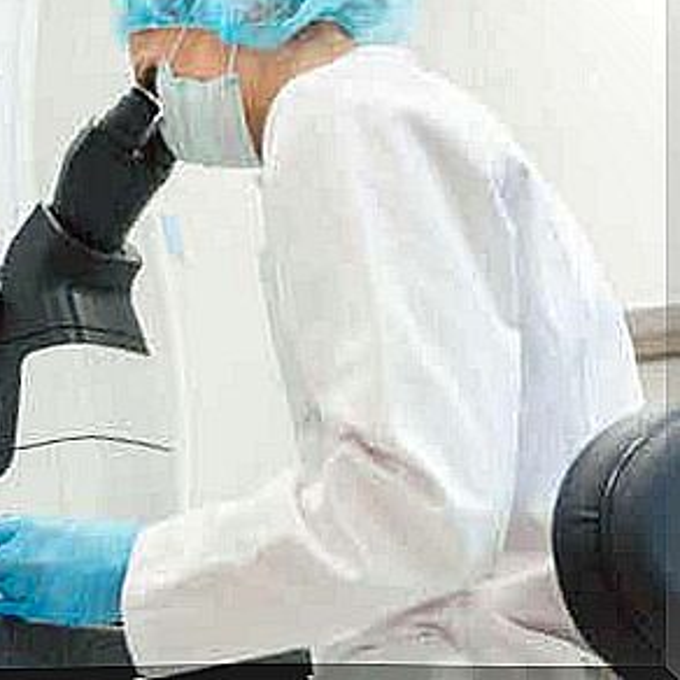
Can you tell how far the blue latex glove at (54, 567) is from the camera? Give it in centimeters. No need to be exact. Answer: The depth is 214 centimeters.
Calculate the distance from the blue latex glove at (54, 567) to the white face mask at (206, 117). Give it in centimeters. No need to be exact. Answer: 48 centimeters
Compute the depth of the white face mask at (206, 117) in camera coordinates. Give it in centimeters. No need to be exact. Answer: The white face mask at (206, 117) sits about 239 centimeters away.
